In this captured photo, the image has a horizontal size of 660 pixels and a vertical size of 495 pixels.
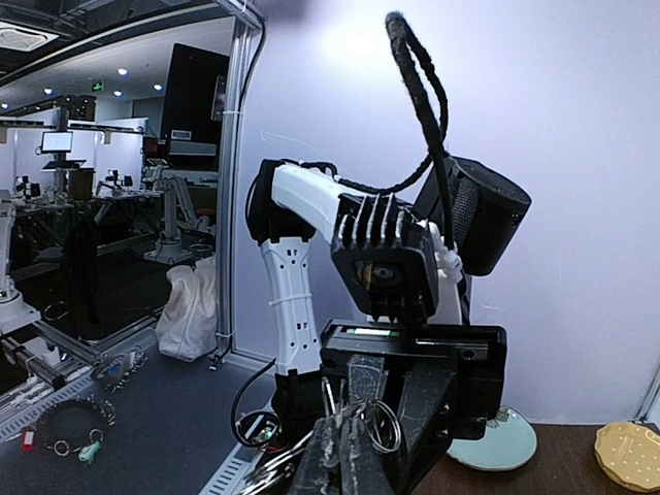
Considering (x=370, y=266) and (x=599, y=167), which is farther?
(x=599, y=167)

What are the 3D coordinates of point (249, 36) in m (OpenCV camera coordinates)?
(-0.172, -0.420, 0.609)

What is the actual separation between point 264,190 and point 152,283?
293.0 cm

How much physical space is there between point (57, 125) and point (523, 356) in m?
3.804

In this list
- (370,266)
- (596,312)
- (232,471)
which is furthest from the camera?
(596,312)

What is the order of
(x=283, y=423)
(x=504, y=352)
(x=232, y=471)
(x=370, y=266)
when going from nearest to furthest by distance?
1. (x=370, y=266)
2. (x=504, y=352)
3. (x=232, y=471)
4. (x=283, y=423)

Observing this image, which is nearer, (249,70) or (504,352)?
(504,352)

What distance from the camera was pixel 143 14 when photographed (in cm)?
288.4

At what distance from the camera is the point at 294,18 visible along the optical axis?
1.937 feet

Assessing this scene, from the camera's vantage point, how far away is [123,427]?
456 millimetres

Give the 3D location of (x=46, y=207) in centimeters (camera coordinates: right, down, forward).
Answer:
(-254.9, -32.6, 237.0)

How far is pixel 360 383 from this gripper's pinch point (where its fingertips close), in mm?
63

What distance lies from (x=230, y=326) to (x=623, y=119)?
92.3 cm

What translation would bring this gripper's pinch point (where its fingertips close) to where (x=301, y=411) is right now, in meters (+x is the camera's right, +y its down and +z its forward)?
(-0.047, 0.175, 0.351)

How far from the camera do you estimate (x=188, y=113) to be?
2.320 feet

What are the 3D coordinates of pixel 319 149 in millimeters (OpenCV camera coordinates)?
(-28, -177, 633)

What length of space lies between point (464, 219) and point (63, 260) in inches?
92.67

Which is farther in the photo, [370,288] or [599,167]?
[599,167]

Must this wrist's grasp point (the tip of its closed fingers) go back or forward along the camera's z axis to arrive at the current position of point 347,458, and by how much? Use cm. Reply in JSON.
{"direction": "back", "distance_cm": 2.3}

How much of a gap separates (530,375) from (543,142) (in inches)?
18.12

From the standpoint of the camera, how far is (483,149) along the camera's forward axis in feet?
1.837

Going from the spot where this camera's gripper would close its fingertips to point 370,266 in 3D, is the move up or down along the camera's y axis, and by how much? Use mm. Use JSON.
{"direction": "up", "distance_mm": 47}

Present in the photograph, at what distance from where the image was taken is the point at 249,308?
2.412 feet

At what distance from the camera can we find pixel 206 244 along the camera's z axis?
1.281 metres

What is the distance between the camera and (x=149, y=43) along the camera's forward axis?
342.2cm

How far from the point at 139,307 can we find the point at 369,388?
272.1 centimetres

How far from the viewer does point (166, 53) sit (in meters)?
3.468
